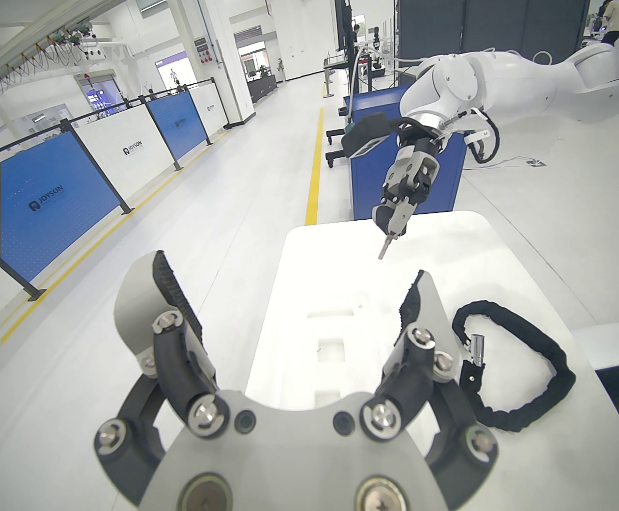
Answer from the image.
Point (x=274, y=125) appears at a camera distance of 4.81 m.
Point (x=409, y=37) appears at a camera distance of 2.61 m.
The distance between the lens and point (x=130, y=195) is 3.11 m.
Along the camera's viewing axis, point (x=482, y=449) is 0.06 m out.
From the lens, point (x=417, y=387) is about 0.07 m away.
